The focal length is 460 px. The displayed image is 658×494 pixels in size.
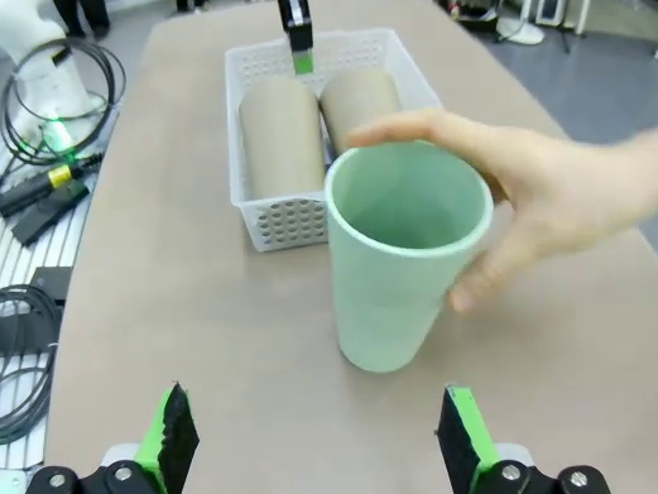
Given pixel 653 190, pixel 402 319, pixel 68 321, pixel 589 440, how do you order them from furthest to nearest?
pixel 68 321 → pixel 589 440 → pixel 402 319 → pixel 653 190

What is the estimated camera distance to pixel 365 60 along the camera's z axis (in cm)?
56.5

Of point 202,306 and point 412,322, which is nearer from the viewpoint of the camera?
point 412,322

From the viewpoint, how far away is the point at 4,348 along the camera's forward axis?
1.648 ft

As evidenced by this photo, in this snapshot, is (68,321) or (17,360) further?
(17,360)

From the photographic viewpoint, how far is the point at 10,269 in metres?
0.606

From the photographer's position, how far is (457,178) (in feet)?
0.795

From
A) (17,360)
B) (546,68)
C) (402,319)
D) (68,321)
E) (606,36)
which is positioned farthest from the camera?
(606,36)

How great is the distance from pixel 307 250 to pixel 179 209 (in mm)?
151

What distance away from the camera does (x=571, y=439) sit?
0.951 feet

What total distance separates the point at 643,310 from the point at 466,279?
262mm

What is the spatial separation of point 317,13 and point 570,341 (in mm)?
756

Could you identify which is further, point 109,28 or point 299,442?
point 109,28

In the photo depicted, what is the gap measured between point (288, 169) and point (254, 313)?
12.6 centimetres

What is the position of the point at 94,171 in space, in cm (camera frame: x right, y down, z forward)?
(-42.1, -14.0, 74.1)

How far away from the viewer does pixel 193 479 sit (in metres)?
0.284

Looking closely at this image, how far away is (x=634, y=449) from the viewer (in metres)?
0.276

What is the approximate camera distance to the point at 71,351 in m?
0.353

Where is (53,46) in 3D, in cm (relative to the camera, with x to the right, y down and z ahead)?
(-48.4, -36.3, 65.4)

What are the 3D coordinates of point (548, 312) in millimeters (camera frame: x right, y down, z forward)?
(192, 56, 365)

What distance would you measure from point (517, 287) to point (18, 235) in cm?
74.0

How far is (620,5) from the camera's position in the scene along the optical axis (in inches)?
145.27

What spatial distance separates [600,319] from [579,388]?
7.7 cm
